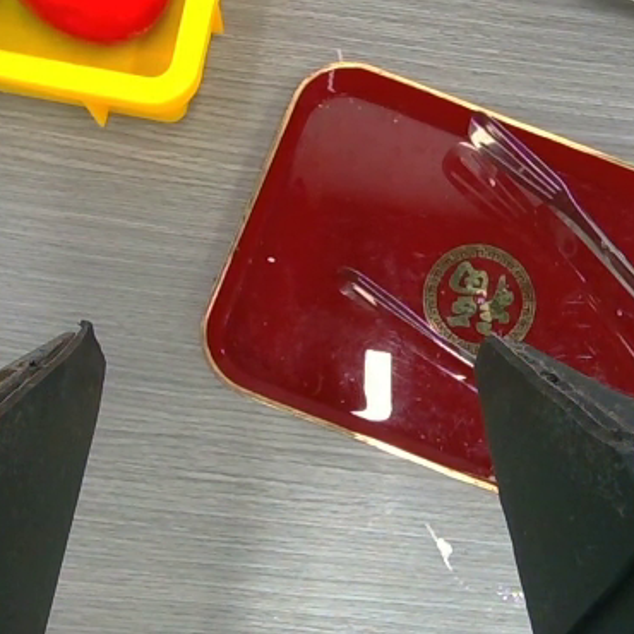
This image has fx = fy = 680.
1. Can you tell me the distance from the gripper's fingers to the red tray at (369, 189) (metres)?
0.197 m
